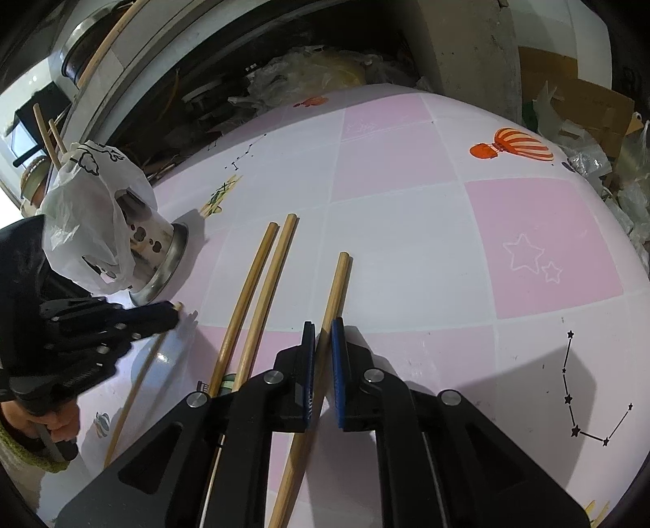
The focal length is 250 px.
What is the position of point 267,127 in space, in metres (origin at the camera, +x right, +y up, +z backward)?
(-0.083, 0.212, -0.329)

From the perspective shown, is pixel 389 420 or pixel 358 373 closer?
pixel 389 420

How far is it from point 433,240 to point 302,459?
137 millimetres

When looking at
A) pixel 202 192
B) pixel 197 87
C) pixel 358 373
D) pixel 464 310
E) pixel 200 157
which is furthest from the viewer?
pixel 197 87

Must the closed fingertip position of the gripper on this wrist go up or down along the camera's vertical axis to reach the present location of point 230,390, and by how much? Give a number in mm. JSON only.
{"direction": "down", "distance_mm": 39}

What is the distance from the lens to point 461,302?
10.9cm

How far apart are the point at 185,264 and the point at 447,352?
24.0 centimetres

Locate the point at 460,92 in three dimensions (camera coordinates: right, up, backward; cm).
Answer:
(18.8, 23.9, -23.9)

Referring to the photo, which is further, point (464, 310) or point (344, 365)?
point (464, 310)

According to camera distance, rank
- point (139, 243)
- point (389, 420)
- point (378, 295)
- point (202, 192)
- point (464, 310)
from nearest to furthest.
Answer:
point (389, 420) < point (464, 310) < point (378, 295) < point (139, 243) < point (202, 192)

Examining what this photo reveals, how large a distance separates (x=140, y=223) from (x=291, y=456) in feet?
0.802

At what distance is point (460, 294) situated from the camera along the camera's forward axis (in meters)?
0.111

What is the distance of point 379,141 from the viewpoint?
8.07 inches

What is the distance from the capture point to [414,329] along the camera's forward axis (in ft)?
0.371

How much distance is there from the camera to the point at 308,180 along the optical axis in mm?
212

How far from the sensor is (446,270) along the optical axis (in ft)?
0.397

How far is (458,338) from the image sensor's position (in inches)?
3.99

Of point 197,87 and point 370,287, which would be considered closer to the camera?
point 370,287

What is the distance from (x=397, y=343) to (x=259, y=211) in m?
0.165

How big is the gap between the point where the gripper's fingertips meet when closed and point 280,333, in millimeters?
29

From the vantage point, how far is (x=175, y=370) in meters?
0.161

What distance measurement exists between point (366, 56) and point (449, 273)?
1.584ft

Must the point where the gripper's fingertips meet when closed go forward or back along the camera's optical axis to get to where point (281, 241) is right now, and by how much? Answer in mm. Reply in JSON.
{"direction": "forward", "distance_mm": 48}

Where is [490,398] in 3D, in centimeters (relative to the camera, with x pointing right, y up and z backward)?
(7.3, -5.7, -8.0)

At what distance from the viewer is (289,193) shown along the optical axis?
21.3cm

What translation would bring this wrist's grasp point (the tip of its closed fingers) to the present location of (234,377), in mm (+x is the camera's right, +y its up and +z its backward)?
(-55, -31, -9)

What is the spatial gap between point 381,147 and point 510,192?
118mm
